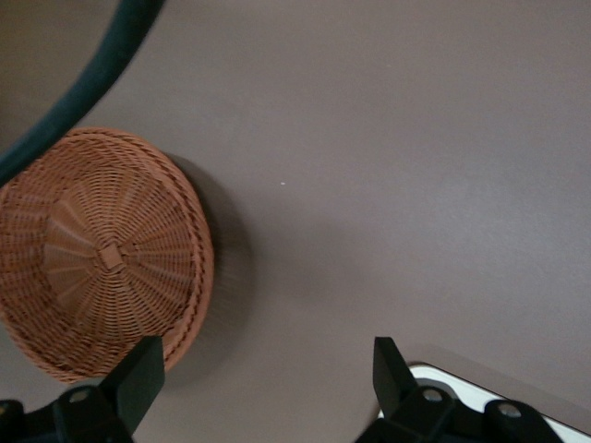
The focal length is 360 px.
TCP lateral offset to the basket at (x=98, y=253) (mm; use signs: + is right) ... -230
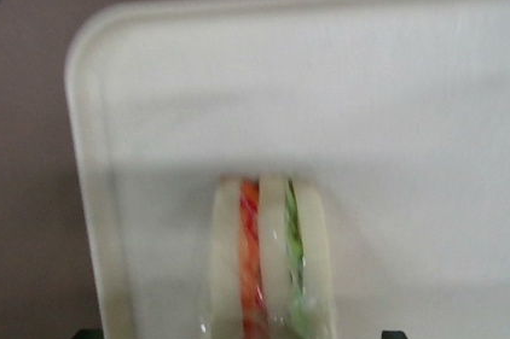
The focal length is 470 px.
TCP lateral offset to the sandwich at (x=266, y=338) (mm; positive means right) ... 7
